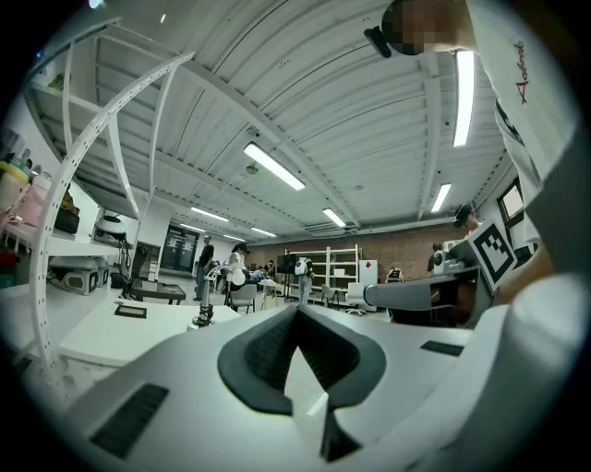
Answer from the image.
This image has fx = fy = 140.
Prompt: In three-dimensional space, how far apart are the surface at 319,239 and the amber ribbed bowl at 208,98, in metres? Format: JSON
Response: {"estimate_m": null}

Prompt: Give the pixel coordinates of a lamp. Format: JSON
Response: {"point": [201, 310]}

